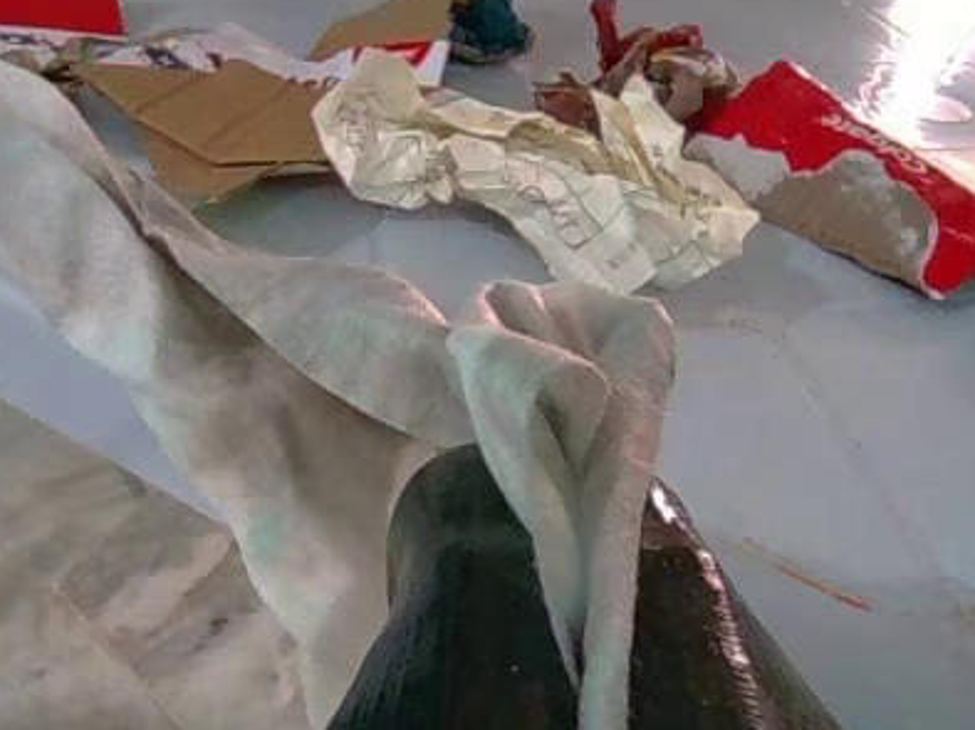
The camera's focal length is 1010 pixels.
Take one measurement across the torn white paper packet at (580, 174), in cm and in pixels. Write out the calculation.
Actual span ≈ 13.4 cm
Edge pixels: (315, 111), (755, 216)
Span in the image = √((755 − 315)² + (216 − 111)²) = 452 px
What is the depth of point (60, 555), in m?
1.121
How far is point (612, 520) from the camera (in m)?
0.069
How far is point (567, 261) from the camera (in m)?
0.283
